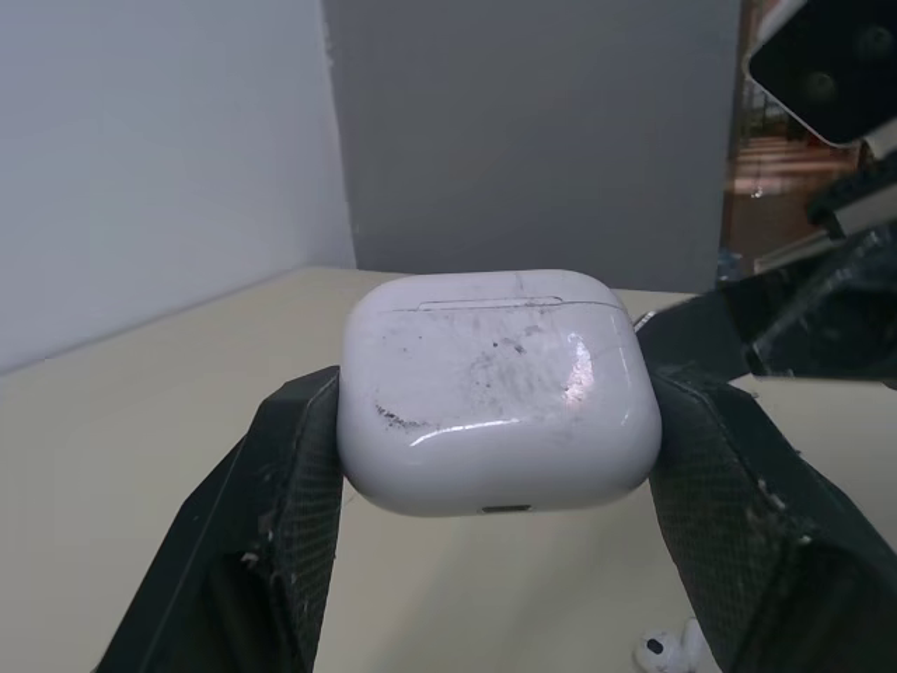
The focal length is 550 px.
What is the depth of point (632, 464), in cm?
8.1
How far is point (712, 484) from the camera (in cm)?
7.1
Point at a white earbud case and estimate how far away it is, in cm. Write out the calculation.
Pixel: (496, 393)
Edge pixels: (340, 400), (651, 384)
Size in pixels = √((651 − 340)² + (400 − 384)²) = 311 px
Physical size ≈ 4.9 cm
Distance = focal length × physical size / size in pixels = 550 × 4.9 / 311 = 8.7 cm
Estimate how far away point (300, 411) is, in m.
0.08
